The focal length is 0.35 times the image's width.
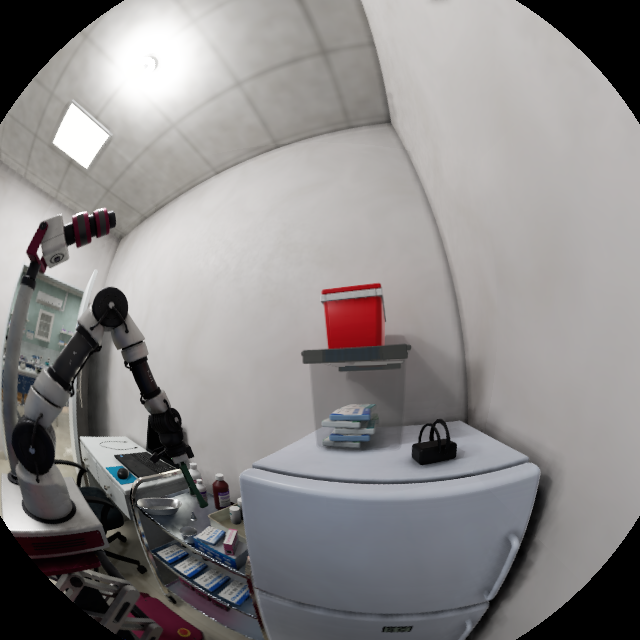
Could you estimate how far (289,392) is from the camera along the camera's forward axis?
852 mm

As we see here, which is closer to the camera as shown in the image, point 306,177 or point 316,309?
point 316,309

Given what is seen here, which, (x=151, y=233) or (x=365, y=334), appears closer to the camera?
(x=365, y=334)

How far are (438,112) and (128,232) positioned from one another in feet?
11.061

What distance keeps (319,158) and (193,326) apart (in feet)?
4.216

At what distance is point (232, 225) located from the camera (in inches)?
49.13

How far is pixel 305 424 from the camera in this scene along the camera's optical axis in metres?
0.797

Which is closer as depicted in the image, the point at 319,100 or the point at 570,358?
the point at 570,358

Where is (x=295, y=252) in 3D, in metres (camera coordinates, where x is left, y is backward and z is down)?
(0.115, -1.026, -0.317)

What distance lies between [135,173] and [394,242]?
234.5cm

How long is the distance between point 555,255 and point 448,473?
1.193 ft

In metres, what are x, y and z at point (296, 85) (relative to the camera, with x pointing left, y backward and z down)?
(0.151, -0.882, -1.503)

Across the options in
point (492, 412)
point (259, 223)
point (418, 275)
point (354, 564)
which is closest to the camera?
point (354, 564)

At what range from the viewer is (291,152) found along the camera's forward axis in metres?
1.318

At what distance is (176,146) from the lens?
3.897ft

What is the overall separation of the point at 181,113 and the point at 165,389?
191.5 centimetres

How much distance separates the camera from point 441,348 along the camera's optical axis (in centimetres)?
72.1

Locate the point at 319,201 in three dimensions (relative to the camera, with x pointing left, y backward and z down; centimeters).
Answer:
(0.3, -107.7, -62.3)

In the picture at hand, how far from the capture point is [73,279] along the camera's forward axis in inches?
59.02

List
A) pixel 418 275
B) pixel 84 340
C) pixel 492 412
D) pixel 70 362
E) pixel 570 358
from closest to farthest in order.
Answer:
pixel 570 358, pixel 70 362, pixel 84 340, pixel 492 412, pixel 418 275

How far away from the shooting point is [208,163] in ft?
4.736

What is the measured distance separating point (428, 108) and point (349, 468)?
104.2 centimetres

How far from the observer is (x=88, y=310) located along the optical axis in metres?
0.334
